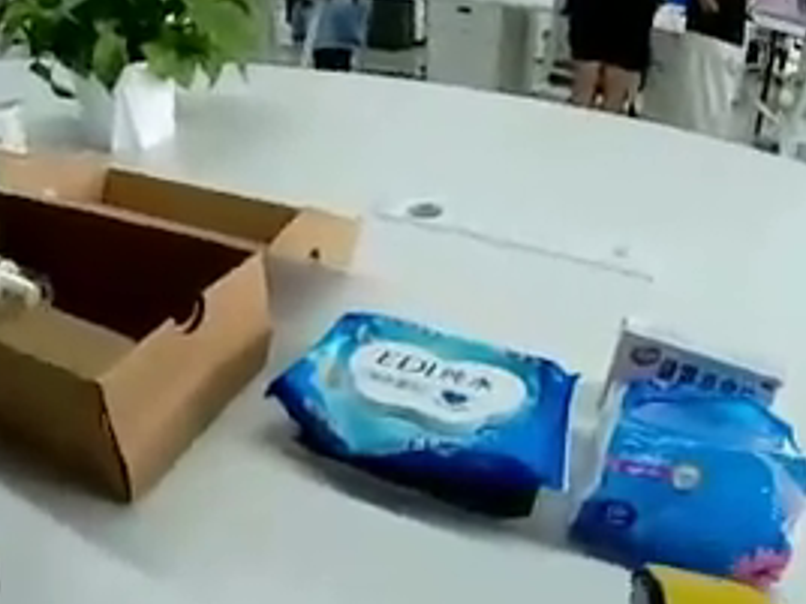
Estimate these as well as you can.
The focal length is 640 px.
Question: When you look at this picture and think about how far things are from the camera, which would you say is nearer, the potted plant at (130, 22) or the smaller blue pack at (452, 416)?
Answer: Looks like the smaller blue pack.

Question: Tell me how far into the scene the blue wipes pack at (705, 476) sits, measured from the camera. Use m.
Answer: Its depth is about 0.272m.

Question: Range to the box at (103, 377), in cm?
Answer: 29.6cm from the camera.

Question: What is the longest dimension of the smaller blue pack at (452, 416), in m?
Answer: I make the smaller blue pack at (452, 416) about 0.168m.

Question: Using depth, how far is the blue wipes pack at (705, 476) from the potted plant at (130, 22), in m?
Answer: Approximately 0.787m.

